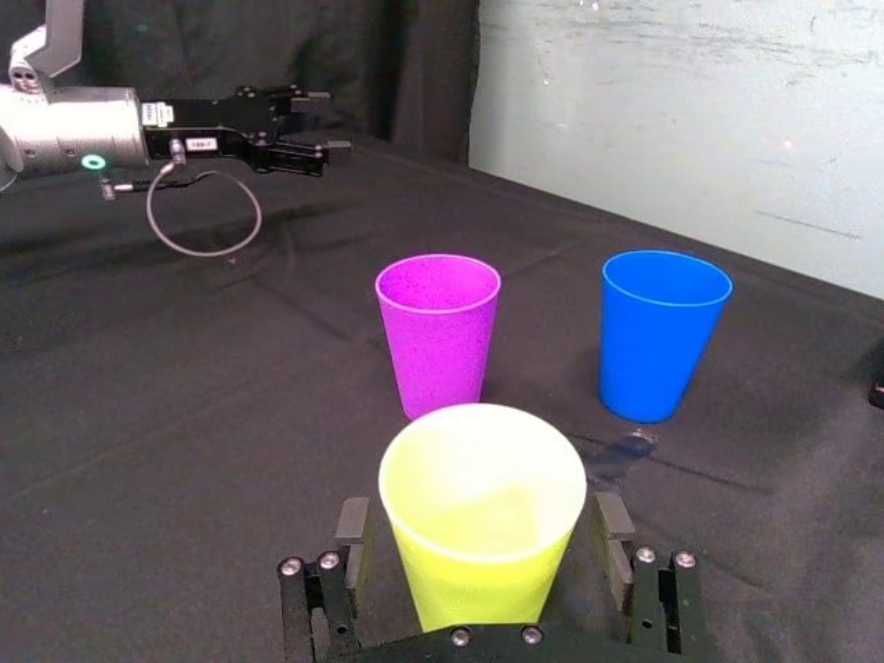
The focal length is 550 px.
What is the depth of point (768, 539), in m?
0.243
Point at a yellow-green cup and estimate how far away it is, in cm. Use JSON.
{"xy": [484, 484], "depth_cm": 20.0}
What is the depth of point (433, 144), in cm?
92.3
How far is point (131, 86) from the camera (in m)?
0.756
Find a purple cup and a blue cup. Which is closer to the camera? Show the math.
Purple cup: pixel (437, 297), depth ≈ 31.3 cm
Blue cup: pixel (642, 314), depth ≈ 26.4 cm
Comparison: 26.4 < 31.3
Closer: blue cup
